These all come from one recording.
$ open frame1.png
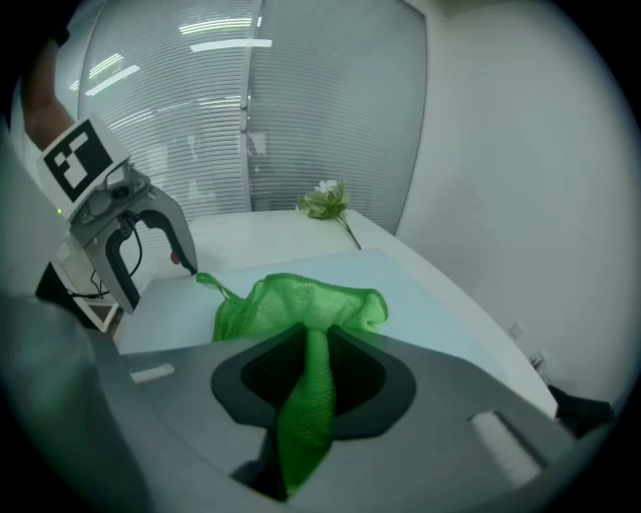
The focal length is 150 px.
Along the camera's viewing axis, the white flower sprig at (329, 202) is 0.435m out.
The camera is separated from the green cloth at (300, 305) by 0.122m.
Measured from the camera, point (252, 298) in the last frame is 0.130m away.
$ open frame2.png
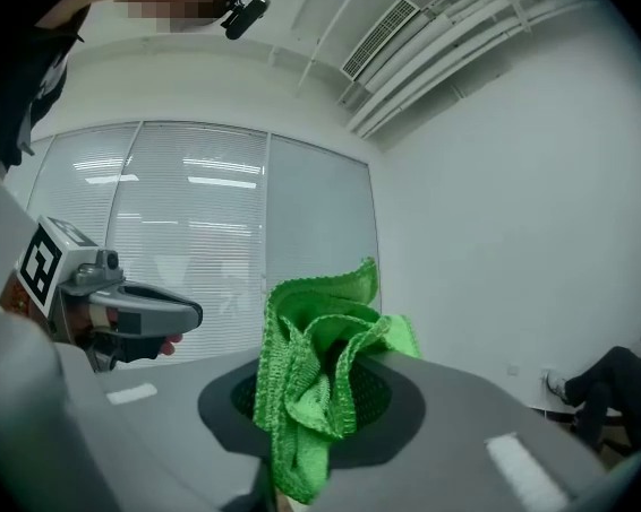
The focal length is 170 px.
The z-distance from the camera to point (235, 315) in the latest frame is 0.972m.
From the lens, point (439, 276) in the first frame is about 0.274m away.
